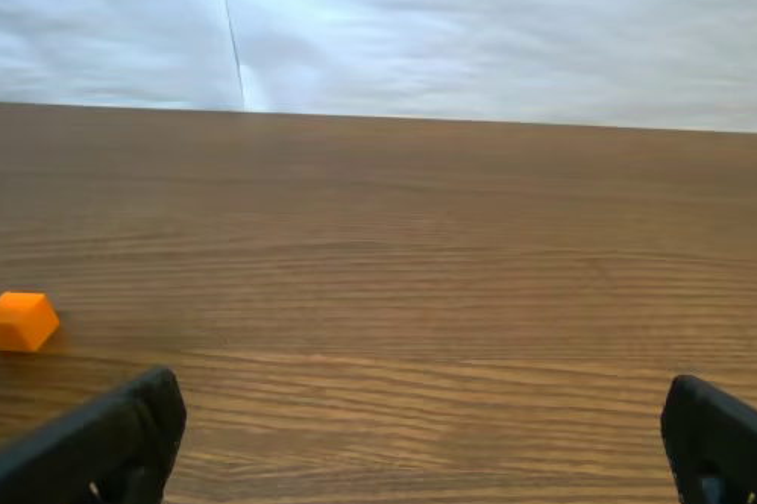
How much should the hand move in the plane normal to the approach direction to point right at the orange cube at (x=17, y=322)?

left 25.0 centimetres, then down 11.0 centimetres

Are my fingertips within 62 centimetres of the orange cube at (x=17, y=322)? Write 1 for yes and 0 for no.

1

